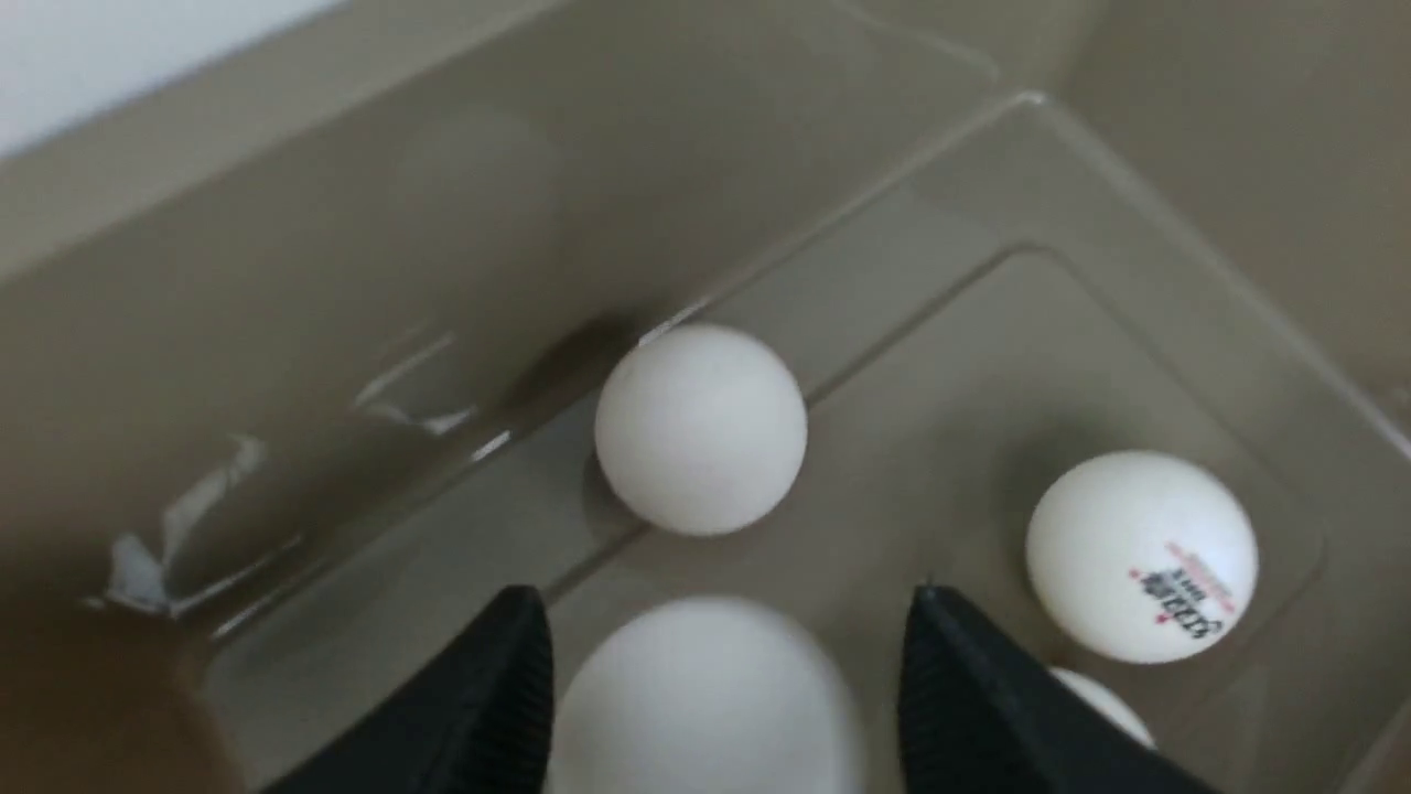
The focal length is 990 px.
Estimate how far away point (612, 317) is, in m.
0.21
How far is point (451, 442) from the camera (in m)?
0.20
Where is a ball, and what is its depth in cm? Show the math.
Position in the image: (702, 415)
Edge pixels: (606, 479), (796, 384)
Size in pixels = √((796 - 606)² + (479 - 384)²) = 212 px
Actual size ≈ 4.0 cm
Distance = focal length × actual size / size in pixels = 990 × 4.0 / 212 = 18.7 cm
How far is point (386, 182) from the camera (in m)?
0.14
